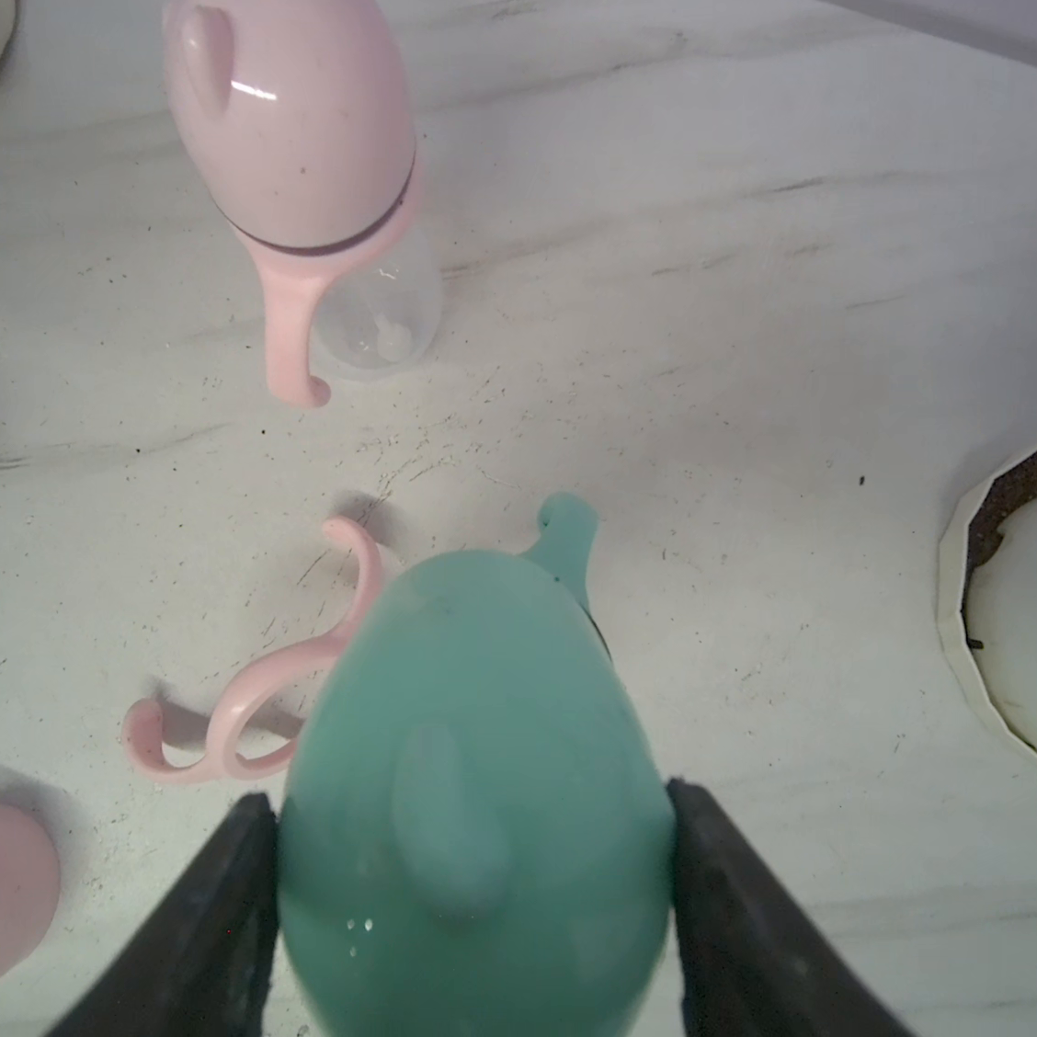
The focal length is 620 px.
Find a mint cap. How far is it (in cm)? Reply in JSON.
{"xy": [459, 658], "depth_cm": 9.5}
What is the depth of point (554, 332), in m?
0.33
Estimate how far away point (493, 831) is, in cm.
7.7
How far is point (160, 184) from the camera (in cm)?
34.3
